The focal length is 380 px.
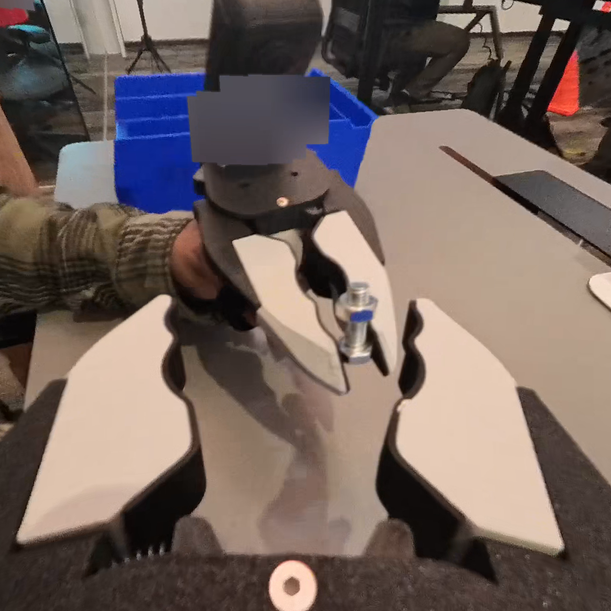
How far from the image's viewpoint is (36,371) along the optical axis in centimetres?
29.0

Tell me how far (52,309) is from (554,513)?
0.391 meters

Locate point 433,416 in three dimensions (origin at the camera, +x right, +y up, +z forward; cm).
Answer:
(2.7, -2.4, 7.9)

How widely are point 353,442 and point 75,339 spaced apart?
24.4cm

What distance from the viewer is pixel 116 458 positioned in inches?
2.65

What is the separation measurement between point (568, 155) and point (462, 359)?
3209 millimetres

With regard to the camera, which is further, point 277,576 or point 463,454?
point 463,454

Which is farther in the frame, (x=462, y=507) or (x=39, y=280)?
(x=39, y=280)

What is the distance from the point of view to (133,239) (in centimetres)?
28.3

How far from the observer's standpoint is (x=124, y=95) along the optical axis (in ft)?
1.705

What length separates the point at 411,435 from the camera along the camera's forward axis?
0.075 metres

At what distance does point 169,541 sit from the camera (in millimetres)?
69

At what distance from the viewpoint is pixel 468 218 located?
49.5cm

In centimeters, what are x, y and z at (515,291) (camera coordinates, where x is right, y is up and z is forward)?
(21.4, 1.3, 39.5)

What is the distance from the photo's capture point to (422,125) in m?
0.724

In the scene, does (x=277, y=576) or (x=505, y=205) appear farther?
(x=505, y=205)

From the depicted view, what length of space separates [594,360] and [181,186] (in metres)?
0.433

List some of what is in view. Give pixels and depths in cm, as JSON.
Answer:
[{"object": "plaid sleeve", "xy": [14, 249], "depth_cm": 30.2}]
